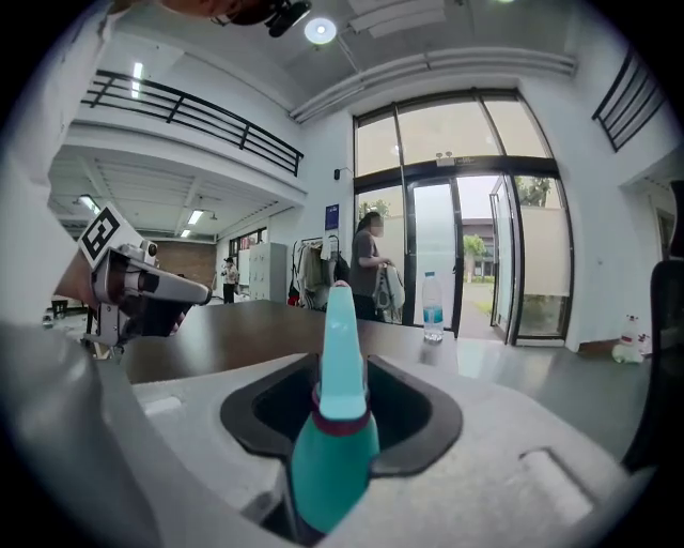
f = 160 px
Input: How far back from the lens is point x=347, y=160, in feet? Round it. Just the number.
Output: 8
Input: When you look at this photo, can you tell me which of the two, point x=322, y=163 or point x=405, y=222, is positioned farther away from the camera that took it?
Output: point x=322, y=163
Input: distance camera point x=370, y=227
[feet] Round it. Just the number.
Output: 5
Input: Range to point x=356, y=134, in feet? Round it. Just the number.
Output: 9
Input: Now find how far point x=405, y=222 is from point x=347, y=160. [feet] Round it. Just the number.
Output: 5
Input: How far apart are point x=260, y=352 and point x=370, y=227 in real space, point to point, in feet? Round it. Just the number.
Output: 5
